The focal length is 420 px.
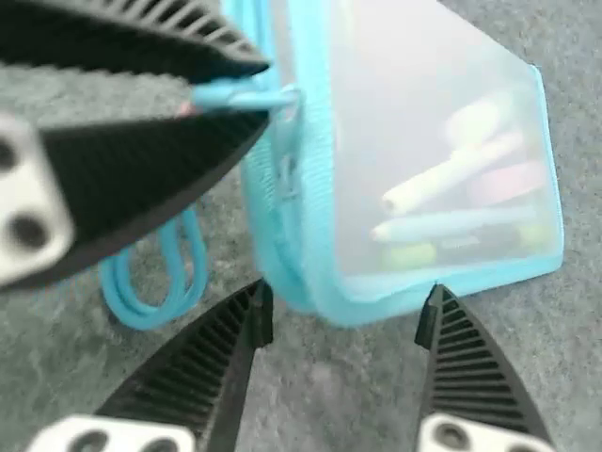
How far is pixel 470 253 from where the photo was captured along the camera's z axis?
0.712 feet

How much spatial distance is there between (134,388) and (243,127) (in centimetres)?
6.6

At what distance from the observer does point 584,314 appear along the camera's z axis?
0.250m

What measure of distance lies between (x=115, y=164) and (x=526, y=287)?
23.4cm

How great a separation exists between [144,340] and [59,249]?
0.129 m

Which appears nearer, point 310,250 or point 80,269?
point 80,269

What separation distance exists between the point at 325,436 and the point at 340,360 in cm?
3.4

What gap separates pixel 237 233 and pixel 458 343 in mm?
128

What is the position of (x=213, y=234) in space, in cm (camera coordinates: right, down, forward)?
(-4.7, 0.4, 20.3)

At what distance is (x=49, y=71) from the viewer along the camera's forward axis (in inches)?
7.90

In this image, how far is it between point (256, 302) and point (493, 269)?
0.158 meters

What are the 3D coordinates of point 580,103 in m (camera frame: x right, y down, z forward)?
(0.185, -0.084, 0.291)

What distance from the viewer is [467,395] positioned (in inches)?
3.36

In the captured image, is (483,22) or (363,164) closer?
(363,164)

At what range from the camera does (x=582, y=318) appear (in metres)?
0.249

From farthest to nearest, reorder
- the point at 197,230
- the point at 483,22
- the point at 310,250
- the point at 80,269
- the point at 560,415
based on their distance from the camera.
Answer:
the point at 483,22, the point at 560,415, the point at 197,230, the point at 310,250, the point at 80,269

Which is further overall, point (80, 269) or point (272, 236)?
point (272, 236)

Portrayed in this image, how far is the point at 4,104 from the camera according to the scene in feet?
0.627

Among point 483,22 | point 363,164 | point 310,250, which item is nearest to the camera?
point 310,250

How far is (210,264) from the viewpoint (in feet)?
0.653

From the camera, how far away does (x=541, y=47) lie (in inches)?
11.55

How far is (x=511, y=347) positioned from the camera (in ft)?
0.762

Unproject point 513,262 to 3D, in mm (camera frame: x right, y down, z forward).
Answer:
(112, 20, 236)
